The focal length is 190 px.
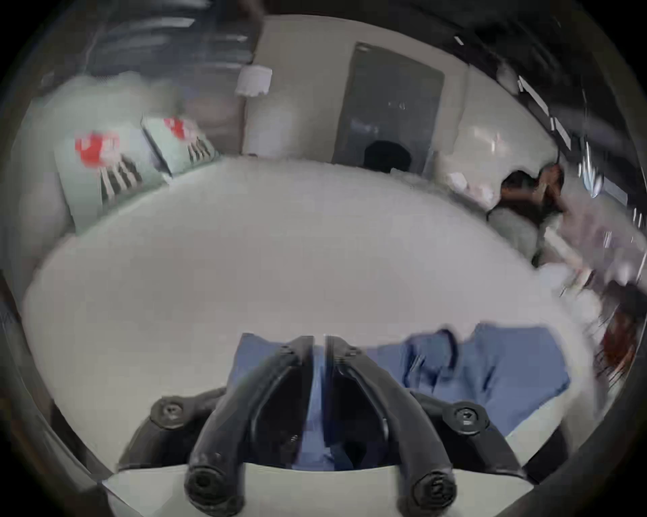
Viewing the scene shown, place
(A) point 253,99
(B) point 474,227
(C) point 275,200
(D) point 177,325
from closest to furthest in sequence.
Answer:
(D) point 177,325
(C) point 275,200
(B) point 474,227
(A) point 253,99

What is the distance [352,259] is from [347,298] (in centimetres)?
8.7

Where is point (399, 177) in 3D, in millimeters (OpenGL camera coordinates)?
(511, 546, -1156)

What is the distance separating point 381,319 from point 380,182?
0.826m

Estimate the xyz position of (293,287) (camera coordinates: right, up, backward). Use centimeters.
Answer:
(-3.9, -3.8, -24.4)

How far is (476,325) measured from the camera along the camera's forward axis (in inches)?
8.09

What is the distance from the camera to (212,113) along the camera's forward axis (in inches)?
54.67

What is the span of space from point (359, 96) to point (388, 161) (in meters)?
1.301

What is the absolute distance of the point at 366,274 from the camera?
11.04 inches

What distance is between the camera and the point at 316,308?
0.718ft

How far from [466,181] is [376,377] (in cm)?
302.6

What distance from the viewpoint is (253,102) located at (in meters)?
2.021

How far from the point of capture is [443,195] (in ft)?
3.143

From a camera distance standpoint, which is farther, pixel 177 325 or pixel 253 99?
pixel 253 99

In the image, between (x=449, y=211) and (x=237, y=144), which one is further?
(x=237, y=144)

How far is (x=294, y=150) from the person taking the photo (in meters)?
2.484

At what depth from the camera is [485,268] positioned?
0.344 metres

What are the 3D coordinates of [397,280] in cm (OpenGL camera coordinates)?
(11.2, -3.4, -27.5)

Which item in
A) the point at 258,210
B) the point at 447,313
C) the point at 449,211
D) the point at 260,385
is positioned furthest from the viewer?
the point at 449,211

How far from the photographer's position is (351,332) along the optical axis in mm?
196

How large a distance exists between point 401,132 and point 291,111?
161.6 cm

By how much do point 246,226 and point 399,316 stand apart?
1.055 ft
